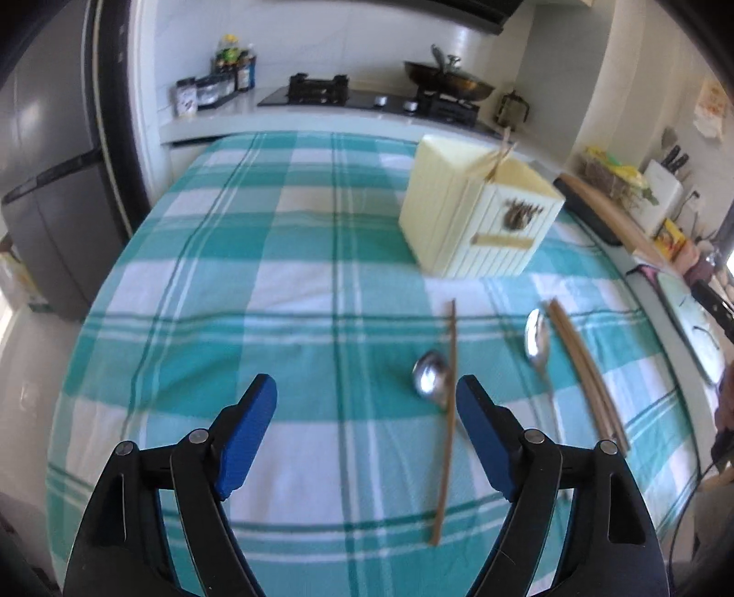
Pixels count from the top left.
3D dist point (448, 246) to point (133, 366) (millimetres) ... 324
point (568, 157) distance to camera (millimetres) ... 706
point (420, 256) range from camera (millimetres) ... 313
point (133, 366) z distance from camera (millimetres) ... 183
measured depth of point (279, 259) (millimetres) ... 292
